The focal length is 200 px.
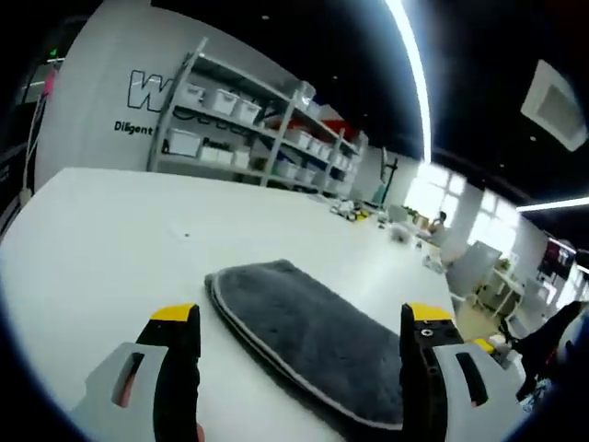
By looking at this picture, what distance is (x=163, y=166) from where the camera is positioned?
6.672ft

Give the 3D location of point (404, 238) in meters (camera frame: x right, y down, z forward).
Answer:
(0.688, 0.121, 1.127)

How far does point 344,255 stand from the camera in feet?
1.89

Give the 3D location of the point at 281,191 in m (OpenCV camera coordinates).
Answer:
(-0.119, -0.205, 1.370)

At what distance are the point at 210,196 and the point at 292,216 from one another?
0.33 meters

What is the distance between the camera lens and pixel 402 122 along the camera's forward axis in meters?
3.85

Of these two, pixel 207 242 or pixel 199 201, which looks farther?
pixel 199 201

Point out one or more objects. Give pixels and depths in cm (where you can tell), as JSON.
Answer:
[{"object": "grey folded towel", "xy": [308, 337], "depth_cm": 20.6}, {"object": "white table", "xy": [92, 229]}]

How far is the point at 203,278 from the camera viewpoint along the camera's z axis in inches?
10.38

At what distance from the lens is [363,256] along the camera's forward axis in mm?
628

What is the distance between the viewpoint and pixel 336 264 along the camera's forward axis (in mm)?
488

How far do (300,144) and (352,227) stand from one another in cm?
237.4

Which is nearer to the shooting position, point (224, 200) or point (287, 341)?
point (287, 341)

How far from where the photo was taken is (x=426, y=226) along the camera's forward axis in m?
3.54

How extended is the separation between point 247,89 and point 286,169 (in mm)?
1510

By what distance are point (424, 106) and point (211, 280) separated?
129.38 inches

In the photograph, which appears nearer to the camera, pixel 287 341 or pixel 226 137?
pixel 287 341

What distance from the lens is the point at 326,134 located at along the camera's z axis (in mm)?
3656
